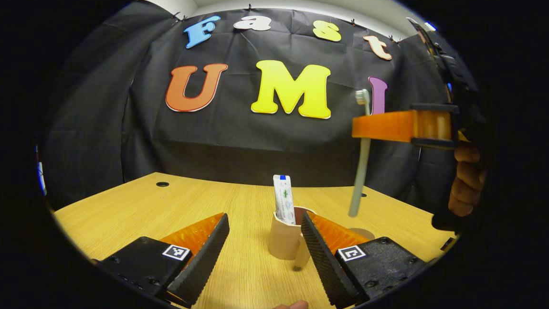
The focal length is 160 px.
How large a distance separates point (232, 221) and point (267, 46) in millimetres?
778

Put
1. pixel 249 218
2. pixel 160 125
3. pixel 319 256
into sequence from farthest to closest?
pixel 160 125
pixel 249 218
pixel 319 256

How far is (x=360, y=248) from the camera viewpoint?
0.065 m

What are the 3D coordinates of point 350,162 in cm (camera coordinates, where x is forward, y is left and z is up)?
(64.6, -35.3, -4.1)

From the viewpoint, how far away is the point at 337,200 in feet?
1.678

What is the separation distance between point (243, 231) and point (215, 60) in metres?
0.746

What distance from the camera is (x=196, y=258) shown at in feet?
0.202

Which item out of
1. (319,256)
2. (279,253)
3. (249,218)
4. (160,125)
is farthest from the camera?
(160,125)

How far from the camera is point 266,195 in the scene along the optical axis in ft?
1.751

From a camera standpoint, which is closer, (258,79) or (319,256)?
(319,256)

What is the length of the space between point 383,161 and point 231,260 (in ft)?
2.438

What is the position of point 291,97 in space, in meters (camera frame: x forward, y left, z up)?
(0.563, -0.068, 0.257)

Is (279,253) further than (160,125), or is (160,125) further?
(160,125)

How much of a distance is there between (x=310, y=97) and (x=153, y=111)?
2.332ft

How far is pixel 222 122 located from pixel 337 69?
1.976 ft

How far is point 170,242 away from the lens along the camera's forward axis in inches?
2.78

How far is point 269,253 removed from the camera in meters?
0.214

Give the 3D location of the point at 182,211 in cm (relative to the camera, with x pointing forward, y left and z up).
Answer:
(30.2, 22.4, -16.0)

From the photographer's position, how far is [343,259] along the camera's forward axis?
5.8cm

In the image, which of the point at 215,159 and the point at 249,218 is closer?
the point at 249,218

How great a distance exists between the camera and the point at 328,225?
0.114 metres

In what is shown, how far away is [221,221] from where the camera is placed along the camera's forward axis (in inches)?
4.69

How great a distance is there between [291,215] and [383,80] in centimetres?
89.2
